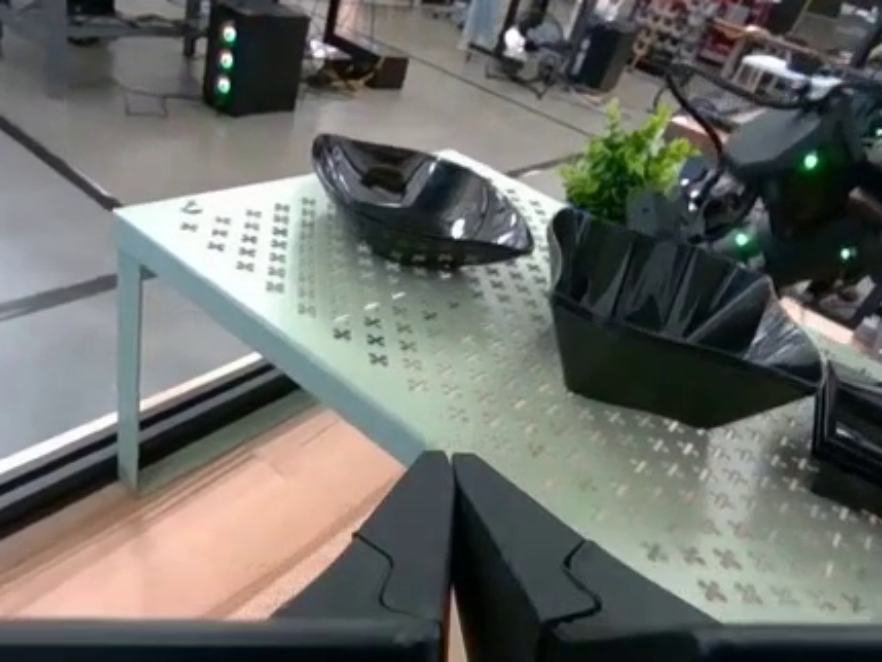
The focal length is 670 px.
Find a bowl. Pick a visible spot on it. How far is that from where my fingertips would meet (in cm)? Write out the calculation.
Where the fingertips would meet: pixel (459, 490), depth ≈ 11.0 cm
Bowl: pixel (414, 198), depth ≈ 28.7 cm
Ahead = object depth - fingertip depth = 28.7 - 11.0 = 17.7 cm
Right of the fingertips ≈ -0.3 cm
Down from the fingertips ≈ -9.5 cm
Distance = √(ahead² + right² + down²) = √(17.7² + (-0.3)² + (-9.5)²) = 20.1 cm
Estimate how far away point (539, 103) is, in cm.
476.8
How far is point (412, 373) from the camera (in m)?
0.21
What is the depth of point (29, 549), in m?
0.30
